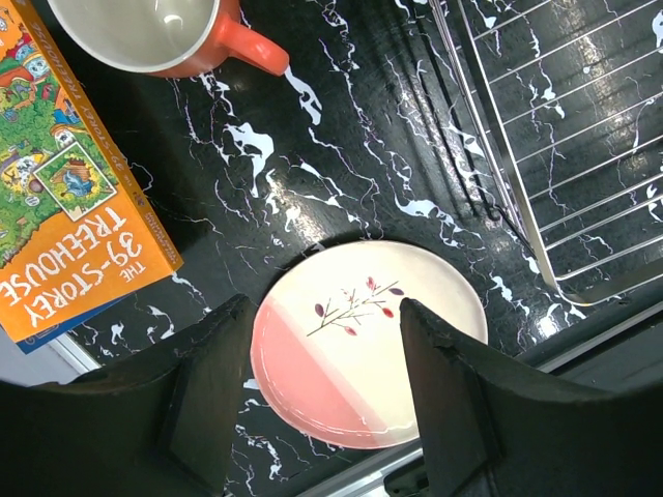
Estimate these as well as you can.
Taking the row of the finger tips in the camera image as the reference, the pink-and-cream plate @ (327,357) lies below it.
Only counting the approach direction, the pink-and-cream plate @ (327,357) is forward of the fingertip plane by 8.1cm.
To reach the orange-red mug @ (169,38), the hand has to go left.
